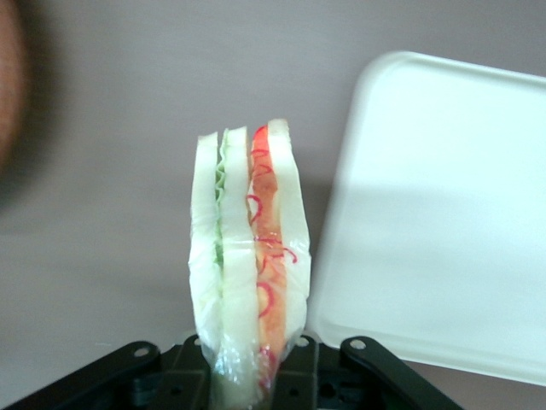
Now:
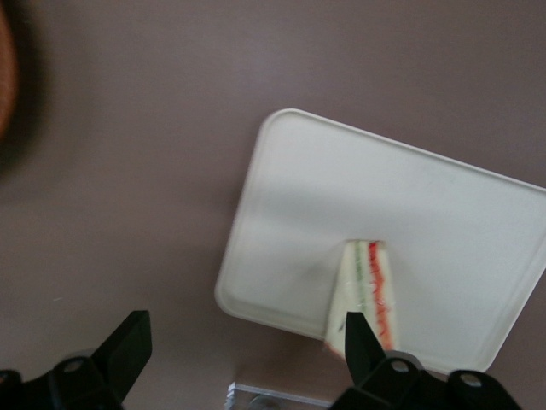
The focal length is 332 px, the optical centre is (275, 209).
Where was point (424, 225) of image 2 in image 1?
out of view
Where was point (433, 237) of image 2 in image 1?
out of view
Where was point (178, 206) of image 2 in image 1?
hidden
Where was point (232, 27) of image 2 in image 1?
out of view
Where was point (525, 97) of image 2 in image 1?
out of view
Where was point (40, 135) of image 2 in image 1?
[50, 133]
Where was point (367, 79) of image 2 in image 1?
out of view
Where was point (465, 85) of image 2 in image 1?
out of view
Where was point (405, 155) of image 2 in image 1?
out of view
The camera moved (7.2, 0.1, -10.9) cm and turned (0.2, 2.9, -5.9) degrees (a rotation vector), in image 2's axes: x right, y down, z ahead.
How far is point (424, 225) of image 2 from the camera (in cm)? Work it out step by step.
Same point in image 1: out of view, so can't triangulate
Depth ≈ 40.0 cm
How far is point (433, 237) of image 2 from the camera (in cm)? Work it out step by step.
Same point in image 1: out of view, so can't triangulate
Depth ≈ 40.2 cm
